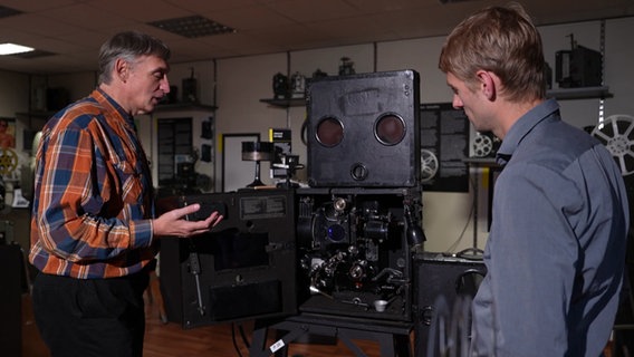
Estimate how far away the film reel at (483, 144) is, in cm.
441.0
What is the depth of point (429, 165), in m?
4.617
